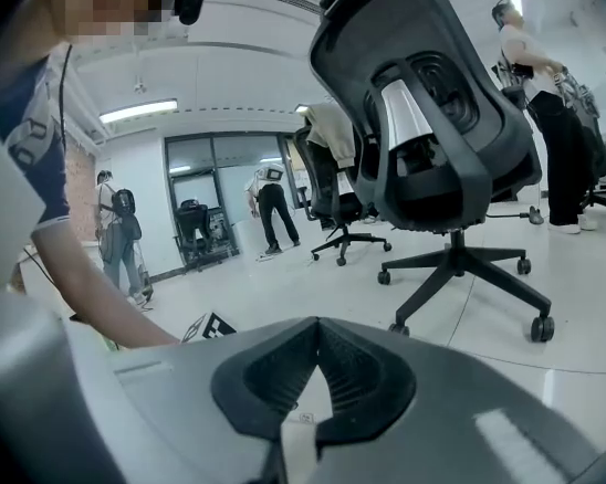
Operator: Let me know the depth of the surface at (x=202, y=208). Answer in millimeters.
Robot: Its depth is about 2460 mm.
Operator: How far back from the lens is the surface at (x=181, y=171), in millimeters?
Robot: About 2784 mm.
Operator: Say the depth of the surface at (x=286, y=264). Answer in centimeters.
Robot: The camera is 162.7 cm from the surface at (x=286, y=264).
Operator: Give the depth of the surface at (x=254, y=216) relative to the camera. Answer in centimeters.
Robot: Approximately 251.5 cm.
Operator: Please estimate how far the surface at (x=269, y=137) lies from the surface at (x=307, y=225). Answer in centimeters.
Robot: Around 255.7 cm, point to point.
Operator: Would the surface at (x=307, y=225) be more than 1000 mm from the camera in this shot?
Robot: yes
